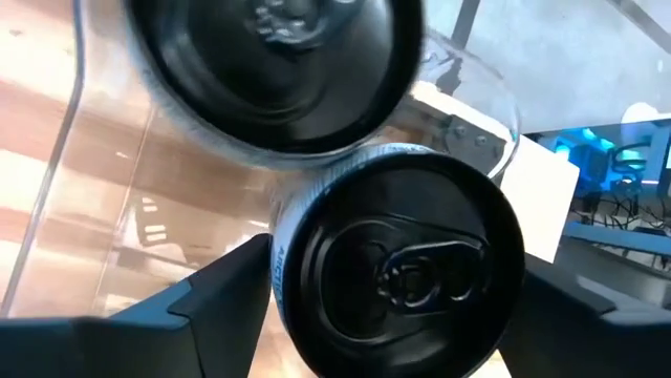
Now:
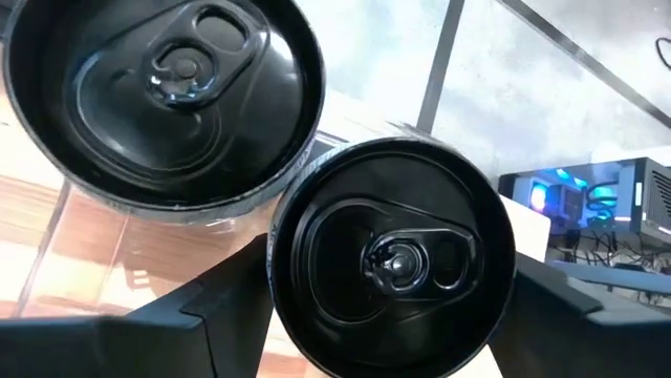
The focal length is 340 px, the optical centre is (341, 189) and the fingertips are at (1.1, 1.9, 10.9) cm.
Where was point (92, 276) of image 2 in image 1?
[110, 191]
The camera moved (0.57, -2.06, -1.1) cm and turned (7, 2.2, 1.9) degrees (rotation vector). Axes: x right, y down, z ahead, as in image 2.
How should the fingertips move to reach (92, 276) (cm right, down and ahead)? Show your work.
Same point in image 1: (110, 191)
Lens distortion: small
Corrected for the turn = (110, 191) rotated by (-7, -2.2, -1.9) degrees = (89, 242)
Shift in y = 242 - 276 = -34 px
Pixels from centre = 242 - 189 = 53 px
Depth = (focal length * move down - pixels from centre * move ahead) / shift = (340 * (-2.06) - 53 * (-1.1)) / (-34) = (-700.4 - (-58.3)) / (-34) = -642.1 / (-34) = 18.9 cm
Right of the camera ~ -14.0 cm
Down from the camera ~ 4.9 cm
From the fingertips = (right, down, depth) - fingertips = (-14.0, 4.9, 18.9) - (1.1, 1.9, 10.9) = (-15.1, 3.0, 8.0) cm
Would the fingertips close on that exact spot? no
